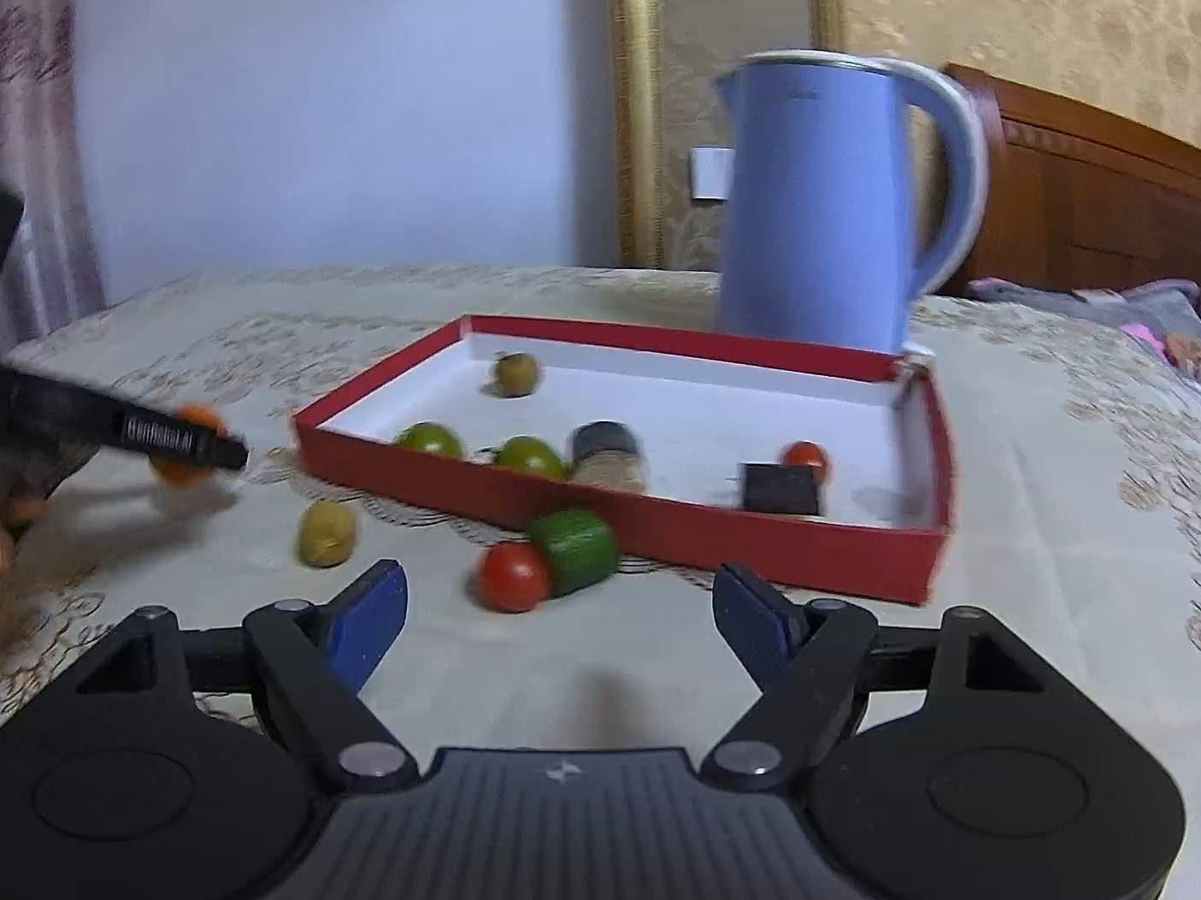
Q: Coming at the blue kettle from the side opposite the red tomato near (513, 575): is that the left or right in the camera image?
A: Right
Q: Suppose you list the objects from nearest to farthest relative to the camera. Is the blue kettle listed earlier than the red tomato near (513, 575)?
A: No
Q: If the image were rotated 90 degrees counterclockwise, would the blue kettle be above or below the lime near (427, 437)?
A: Above
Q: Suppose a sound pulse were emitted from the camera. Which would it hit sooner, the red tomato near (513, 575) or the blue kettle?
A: The red tomato
